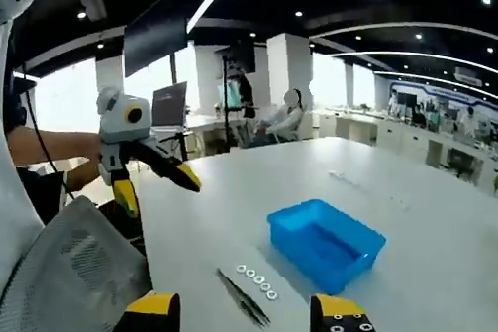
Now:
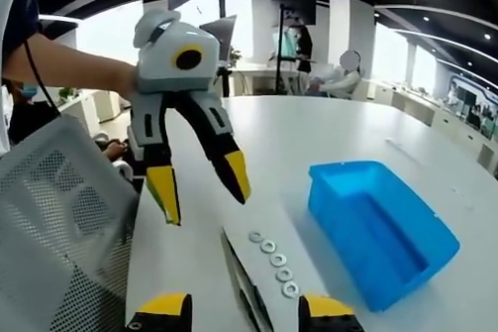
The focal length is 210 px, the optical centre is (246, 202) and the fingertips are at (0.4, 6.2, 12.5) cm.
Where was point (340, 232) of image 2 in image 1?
[296, 255]
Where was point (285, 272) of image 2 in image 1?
[265, 285]
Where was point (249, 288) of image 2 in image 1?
[246, 299]
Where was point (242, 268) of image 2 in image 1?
[238, 289]
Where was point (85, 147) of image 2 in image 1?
[101, 222]
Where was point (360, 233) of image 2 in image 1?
[309, 252]
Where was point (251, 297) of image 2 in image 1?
[249, 304]
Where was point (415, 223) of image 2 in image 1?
[353, 238]
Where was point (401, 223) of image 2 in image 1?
[343, 240]
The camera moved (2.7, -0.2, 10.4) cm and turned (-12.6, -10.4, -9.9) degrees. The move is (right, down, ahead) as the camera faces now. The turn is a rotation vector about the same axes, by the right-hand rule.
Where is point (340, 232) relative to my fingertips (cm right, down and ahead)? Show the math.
In image 1: (296, 255)
Lens distortion: too large to triangulate
Estimated depth ≈ 19.1 cm
Right of the camera ≈ 9.2 cm
Down from the camera ≈ 2.9 cm
Offset = (right, down, depth) − fingertips = (9.2, 2.9, 19.1) − (0.4, 6.2, 12.5) = (8.8, -3.3, 6.6) cm
Between the fingers? no
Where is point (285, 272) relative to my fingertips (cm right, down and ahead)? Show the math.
In image 1: (265, 285)
Lens distortion: too large to triangulate
Estimated depth ≈ 18.5 cm
Right of the camera ≈ 3.6 cm
Down from the camera ≈ 6.4 cm
Offset = (right, down, depth) − fingertips = (3.6, 6.4, 18.5) − (0.4, 6.2, 12.5) = (3.2, 0.2, 6.0) cm
Between the fingers? no
